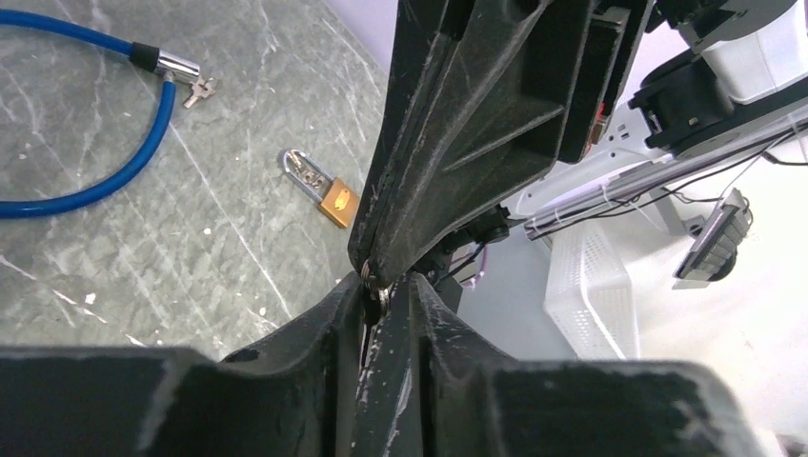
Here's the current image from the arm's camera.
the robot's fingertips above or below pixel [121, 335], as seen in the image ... above
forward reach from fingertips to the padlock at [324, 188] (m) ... 0.30
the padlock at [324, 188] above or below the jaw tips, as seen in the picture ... above
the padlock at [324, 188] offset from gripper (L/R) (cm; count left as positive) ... +10
